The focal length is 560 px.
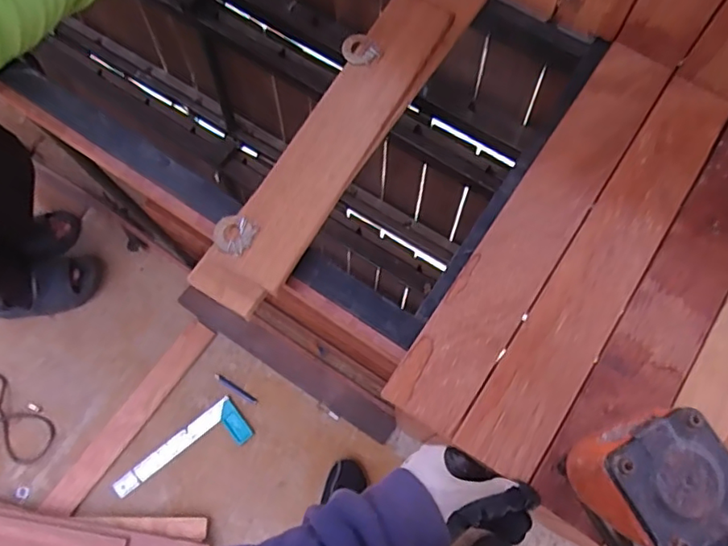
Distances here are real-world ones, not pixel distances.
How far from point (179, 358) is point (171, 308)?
127 mm

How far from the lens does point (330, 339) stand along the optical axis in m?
1.31

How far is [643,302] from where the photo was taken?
0.47 metres

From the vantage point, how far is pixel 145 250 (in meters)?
1.41

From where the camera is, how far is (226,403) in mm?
1286

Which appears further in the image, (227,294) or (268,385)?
(268,385)

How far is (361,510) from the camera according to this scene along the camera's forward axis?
384 millimetres

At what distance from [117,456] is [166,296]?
0.37 metres

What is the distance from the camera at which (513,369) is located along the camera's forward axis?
0.46 meters

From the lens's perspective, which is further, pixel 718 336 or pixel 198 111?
pixel 198 111

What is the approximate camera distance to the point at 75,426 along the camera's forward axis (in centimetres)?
131.0

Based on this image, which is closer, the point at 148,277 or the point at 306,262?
the point at 306,262

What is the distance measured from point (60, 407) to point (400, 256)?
867mm

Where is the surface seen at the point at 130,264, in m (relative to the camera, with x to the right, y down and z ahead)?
(-0.567, -0.020, 1.400)

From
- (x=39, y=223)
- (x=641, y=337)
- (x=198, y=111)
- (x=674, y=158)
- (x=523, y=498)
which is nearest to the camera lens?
(x=523, y=498)

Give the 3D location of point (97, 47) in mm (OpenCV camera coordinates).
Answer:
(-598, -507, 1296)

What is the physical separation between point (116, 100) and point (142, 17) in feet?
0.87

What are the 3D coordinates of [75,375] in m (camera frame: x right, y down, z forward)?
(-0.672, 0.240, 1.350)

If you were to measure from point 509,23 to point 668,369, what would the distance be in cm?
38.7

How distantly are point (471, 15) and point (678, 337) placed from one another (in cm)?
37.8

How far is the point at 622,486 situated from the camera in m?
0.26

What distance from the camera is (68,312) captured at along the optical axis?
137.7 cm

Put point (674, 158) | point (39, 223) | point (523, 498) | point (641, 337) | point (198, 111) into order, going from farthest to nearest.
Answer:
point (39, 223)
point (198, 111)
point (674, 158)
point (641, 337)
point (523, 498)
